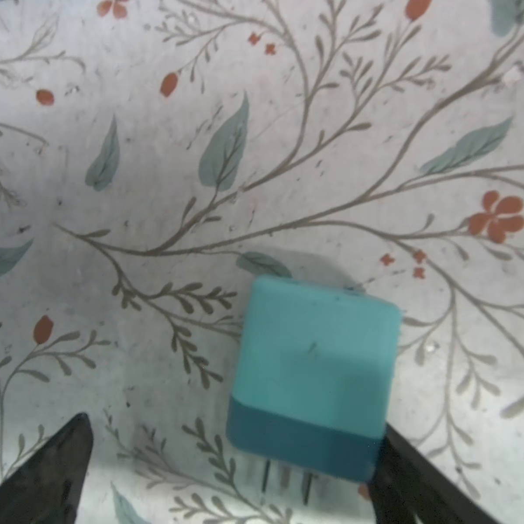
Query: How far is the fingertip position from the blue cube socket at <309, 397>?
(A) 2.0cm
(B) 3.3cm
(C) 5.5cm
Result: (B)
